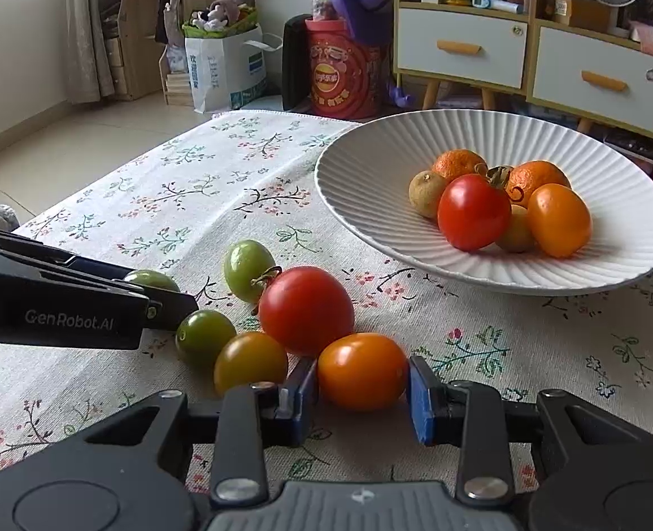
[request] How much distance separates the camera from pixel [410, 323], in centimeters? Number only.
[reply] 18.6
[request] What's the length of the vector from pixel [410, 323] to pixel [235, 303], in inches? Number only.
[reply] 3.4
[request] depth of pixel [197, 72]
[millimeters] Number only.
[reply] 1402
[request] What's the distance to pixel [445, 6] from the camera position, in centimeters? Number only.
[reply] 89.3
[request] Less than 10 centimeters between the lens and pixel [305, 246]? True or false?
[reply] False
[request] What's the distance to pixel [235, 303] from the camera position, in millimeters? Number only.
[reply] 206
